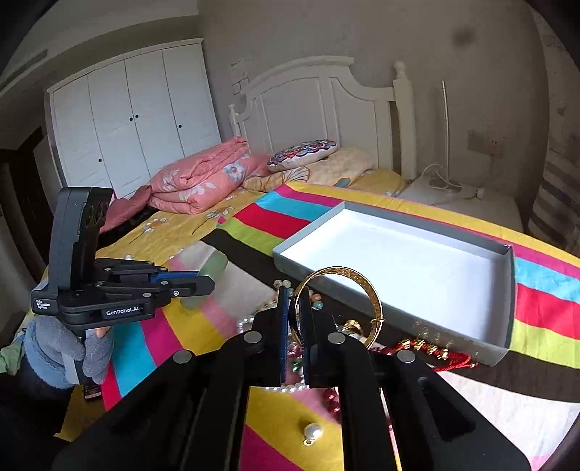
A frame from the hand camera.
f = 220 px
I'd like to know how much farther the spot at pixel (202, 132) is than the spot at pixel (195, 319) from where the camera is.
1728 mm
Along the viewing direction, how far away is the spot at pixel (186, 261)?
367 mm
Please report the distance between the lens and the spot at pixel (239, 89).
1568 mm
